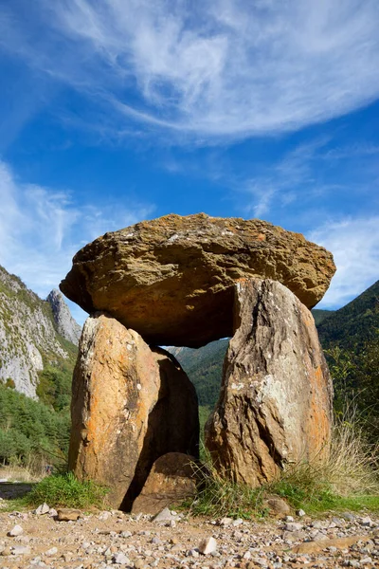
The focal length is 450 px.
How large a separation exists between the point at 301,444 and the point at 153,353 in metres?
3.92

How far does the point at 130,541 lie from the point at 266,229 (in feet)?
18.3

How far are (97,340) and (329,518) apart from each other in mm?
4650

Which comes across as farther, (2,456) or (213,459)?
(2,456)

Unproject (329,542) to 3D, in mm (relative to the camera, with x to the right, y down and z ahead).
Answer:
(1281, 2367, 4133)

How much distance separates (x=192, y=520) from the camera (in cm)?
539

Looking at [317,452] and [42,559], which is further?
[317,452]

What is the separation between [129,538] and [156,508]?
1378 mm

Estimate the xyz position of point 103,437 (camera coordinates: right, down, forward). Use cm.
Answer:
(-140, 250, 736)

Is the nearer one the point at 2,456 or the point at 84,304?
the point at 84,304

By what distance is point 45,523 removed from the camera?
585 centimetres

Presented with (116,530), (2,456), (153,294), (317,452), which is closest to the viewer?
(116,530)

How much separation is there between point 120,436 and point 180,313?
2730mm

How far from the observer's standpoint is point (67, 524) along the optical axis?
18.7 ft

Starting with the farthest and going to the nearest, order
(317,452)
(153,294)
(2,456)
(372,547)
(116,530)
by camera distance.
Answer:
(2,456) > (153,294) > (317,452) > (116,530) > (372,547)

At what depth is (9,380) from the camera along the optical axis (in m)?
62.9

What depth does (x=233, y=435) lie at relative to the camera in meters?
6.03

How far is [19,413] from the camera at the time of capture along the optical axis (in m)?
39.3

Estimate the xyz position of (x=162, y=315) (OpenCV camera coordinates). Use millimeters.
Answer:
(-549, 627, 9172)

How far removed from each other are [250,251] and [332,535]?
491cm

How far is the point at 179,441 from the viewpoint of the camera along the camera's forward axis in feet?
28.7

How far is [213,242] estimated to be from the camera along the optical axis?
8.01 meters

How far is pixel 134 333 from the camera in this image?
344 inches
